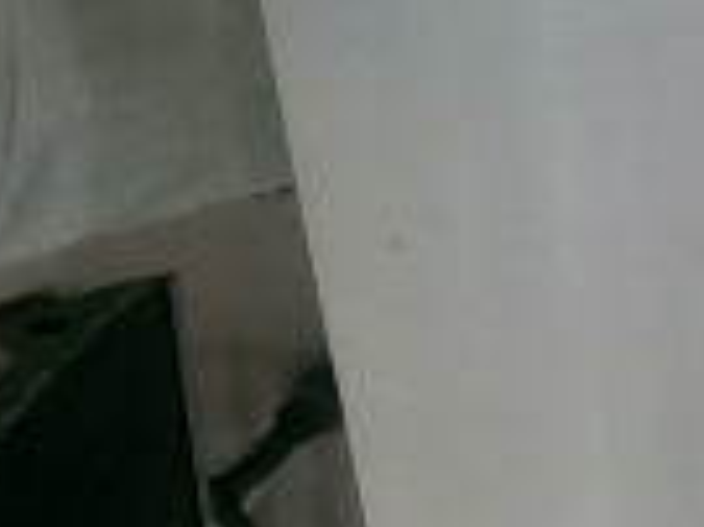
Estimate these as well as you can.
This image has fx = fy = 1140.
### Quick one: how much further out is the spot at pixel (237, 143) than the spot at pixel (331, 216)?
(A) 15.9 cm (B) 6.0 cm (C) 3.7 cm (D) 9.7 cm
A

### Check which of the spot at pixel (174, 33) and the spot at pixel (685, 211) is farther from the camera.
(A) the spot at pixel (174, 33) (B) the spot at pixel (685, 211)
A

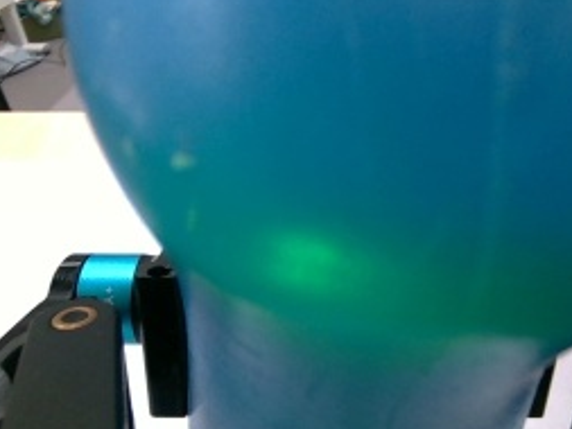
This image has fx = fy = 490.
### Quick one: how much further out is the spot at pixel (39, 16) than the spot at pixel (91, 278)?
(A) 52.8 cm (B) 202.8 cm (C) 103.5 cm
B

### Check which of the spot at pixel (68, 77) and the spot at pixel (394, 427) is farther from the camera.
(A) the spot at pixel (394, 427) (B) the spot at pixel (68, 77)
B

